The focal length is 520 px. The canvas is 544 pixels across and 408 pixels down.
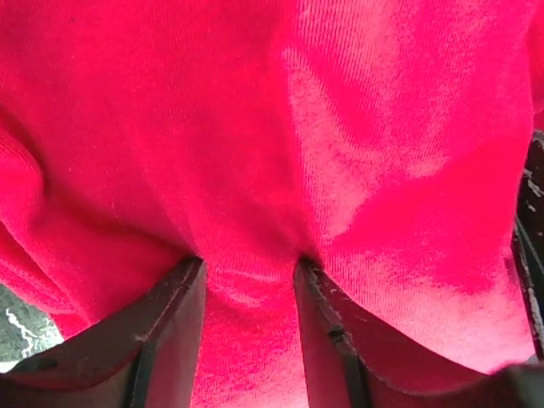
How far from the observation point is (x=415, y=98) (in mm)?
124

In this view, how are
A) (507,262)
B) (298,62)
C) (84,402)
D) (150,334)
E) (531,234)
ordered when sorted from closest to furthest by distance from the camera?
(84,402) < (150,334) < (298,62) < (531,234) < (507,262)

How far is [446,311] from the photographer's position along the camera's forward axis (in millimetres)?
164

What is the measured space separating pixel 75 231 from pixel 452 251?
10.4 cm

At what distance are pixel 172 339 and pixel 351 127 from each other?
0.204ft

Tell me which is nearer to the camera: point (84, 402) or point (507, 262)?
point (84, 402)

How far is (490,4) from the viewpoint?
118 mm

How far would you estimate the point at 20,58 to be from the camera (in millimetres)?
102

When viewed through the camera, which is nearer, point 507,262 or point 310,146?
point 310,146

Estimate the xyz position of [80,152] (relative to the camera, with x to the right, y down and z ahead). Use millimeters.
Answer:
(-42, -11, 112)

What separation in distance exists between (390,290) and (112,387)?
10.5 centimetres

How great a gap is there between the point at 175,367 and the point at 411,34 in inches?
3.48

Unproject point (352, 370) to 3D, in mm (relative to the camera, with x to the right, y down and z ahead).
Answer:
(12, 24, 75)

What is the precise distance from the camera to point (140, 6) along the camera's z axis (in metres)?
0.102

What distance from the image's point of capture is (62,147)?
111 millimetres

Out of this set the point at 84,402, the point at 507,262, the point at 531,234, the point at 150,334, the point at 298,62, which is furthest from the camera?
the point at 507,262

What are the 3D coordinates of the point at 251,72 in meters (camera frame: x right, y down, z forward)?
(-0.005, -0.028, 0.113)

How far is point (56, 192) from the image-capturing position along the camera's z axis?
115mm

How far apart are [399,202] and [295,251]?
0.031 metres

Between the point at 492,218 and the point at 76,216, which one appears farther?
the point at 492,218

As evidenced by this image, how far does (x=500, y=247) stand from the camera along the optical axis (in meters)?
0.154

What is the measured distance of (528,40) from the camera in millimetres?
135

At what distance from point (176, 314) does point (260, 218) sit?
3.6 cm
